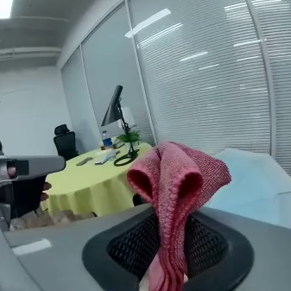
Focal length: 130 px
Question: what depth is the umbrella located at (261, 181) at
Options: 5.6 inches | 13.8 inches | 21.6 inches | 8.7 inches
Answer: 21.6 inches

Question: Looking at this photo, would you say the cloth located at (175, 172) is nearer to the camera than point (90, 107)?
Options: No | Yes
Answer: Yes

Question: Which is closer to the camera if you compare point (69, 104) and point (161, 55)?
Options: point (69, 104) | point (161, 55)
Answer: point (161, 55)

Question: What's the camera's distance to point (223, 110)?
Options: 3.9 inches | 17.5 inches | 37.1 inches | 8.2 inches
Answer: 37.1 inches

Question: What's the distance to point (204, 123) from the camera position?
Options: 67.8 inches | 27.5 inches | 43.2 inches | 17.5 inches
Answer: 43.2 inches

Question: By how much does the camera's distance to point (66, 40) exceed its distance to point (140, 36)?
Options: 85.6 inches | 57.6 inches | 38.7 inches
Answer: 38.7 inches

